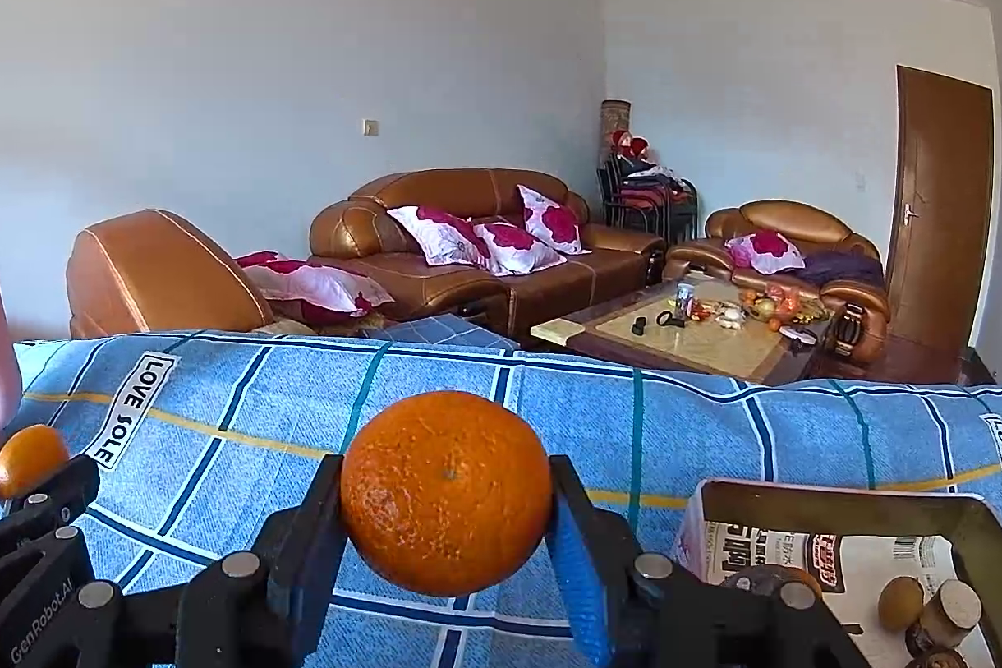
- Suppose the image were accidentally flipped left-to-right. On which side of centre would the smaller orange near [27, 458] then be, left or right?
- Right
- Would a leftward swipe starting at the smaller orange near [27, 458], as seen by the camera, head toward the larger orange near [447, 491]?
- No
